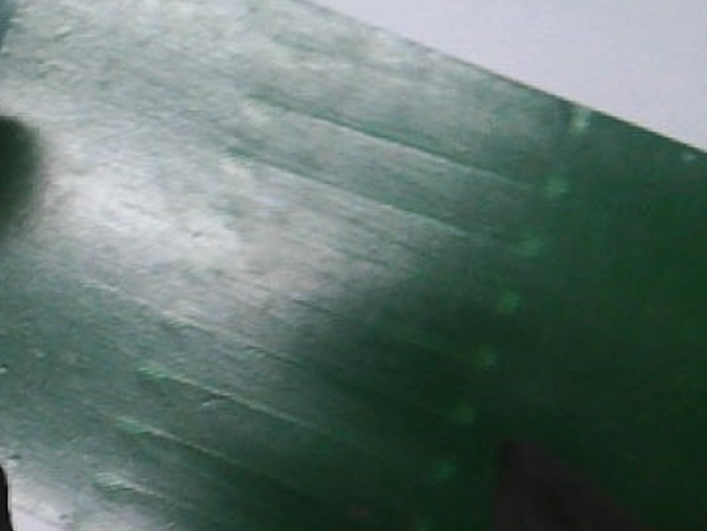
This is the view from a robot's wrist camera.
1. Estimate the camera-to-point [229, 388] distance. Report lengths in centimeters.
~23.1 cm
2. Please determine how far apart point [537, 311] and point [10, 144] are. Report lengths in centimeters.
~13.6 cm
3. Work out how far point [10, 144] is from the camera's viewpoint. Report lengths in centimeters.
~23.4 cm
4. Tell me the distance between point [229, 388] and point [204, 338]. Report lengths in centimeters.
~1.4 cm
